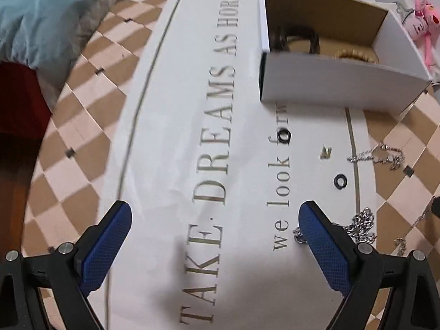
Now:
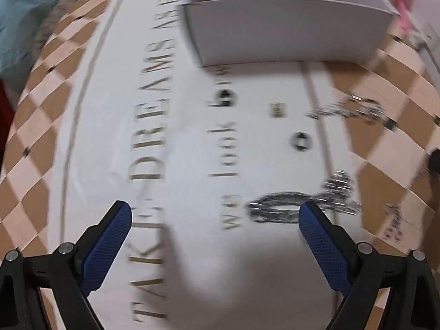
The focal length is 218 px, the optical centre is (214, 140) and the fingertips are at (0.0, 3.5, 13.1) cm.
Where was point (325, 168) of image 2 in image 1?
[356, 205]
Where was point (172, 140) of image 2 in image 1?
[234, 168]
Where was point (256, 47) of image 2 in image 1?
[313, 94]
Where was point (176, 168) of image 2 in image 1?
[238, 194]
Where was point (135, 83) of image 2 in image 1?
[196, 105]
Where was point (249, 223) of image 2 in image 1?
[294, 244]
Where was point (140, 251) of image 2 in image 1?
[197, 263]
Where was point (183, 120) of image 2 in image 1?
[245, 151]
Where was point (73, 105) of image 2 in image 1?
[130, 115]
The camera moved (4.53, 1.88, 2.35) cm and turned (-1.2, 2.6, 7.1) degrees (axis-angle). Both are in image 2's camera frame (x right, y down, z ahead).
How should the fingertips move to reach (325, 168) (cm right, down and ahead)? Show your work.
Same point in image 1: (356, 205)
Lens distortion: too large to triangulate
Estimated depth ~ 14.7 cm
Right of the camera ~ 8.3 cm
Down from the camera ~ 2.0 cm
From the fingertips = (right, down, depth) - fingertips = (8.3, 2.0, 14.7) - (0.0, 3.5, 13.1) = (8.3, -1.5, 1.6) cm
Would the fingertips close on that exact spot? no
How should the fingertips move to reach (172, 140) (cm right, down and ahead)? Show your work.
Same point in image 1: (234, 168)
Lens distortion: small
With the camera's turn undone = (234, 168) rotated by (1.2, -2.6, -7.1) degrees = (227, 161)
Disparity in x = 227 - 172 = 55 px
Pixels from centre = 227 - 214 = 13 px
Depth = (focal length * move right - pixels from centre * move ahead) / disparity = (218 * 4.53 - 13 * 2.35) / 55 = (987.54 - 30.55) / 55 = 956.99 / 55 = 17.4 cm
Right of the camera = (x - centre x) * depth / focal length = (172 - 214) * 17.4 / 218 = -3.4 cm
Down from the camera = (y - centre y) * depth / focal length = (140 - 140) * 17.4 / 218 = 0.0 cm
From the fingertips = (right, down, depth) - fingertips = (-3.4, 0.0, 17.4) - (0.0, 3.5, 13.1) = (-3.4, -3.5, 4.3) cm
Would the fingertips close on that exact spot? no
